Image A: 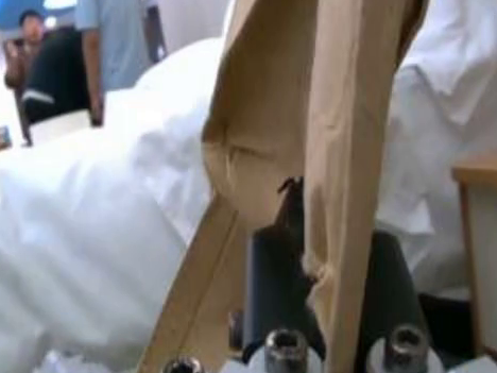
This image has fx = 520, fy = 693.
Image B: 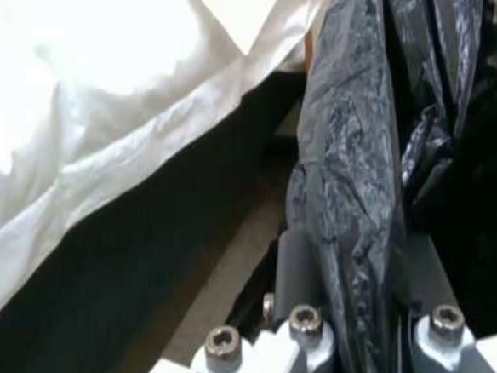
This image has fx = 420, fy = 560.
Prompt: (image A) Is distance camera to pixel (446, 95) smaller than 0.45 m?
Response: nope

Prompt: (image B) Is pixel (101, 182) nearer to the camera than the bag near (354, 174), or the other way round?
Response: the bag near (354, 174)

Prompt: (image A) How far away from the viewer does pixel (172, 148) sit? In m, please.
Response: 0.493 m

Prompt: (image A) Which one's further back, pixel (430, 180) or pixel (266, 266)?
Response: pixel (430, 180)

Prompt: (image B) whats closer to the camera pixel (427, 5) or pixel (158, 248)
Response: pixel (427, 5)

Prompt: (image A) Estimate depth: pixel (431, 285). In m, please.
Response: 0.638 m

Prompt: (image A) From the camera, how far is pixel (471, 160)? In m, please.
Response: 0.559 m

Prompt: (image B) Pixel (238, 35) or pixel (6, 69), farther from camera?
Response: pixel (238, 35)

